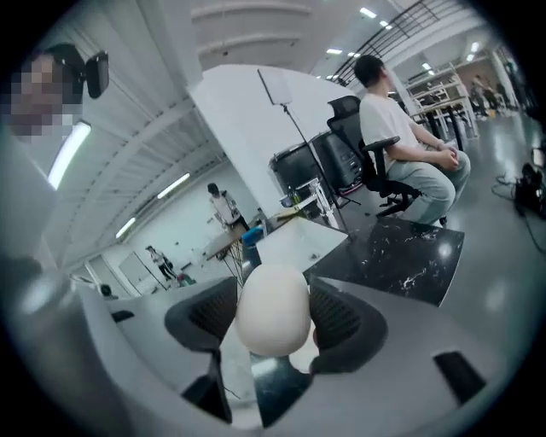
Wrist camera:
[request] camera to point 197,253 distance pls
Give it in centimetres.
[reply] 401.6 centimetres from the camera.
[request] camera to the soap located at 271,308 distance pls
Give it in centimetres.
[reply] 6.9 centimetres from the camera.
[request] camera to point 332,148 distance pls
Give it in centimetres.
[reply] 168.5 centimetres from the camera.
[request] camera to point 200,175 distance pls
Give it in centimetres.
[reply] 374.5 centimetres from the camera.
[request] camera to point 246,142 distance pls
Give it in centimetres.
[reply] 125.6 centimetres from the camera.
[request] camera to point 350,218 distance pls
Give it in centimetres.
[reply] 44.8 centimetres from the camera.
